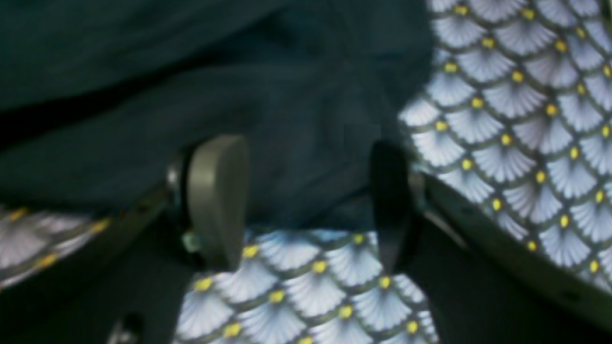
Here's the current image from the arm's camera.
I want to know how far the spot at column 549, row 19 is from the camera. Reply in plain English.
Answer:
In camera coordinates, the spot at column 549, row 19 has a depth of 22.4 centimeters.
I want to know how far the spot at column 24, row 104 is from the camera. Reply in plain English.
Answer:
In camera coordinates, the spot at column 24, row 104 has a depth of 15.9 centimeters.
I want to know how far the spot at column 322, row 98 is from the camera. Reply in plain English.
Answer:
In camera coordinates, the spot at column 322, row 98 has a depth of 18.5 centimeters.
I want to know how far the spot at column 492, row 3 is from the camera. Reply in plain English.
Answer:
In camera coordinates, the spot at column 492, row 3 has a depth of 21.8 centimeters.
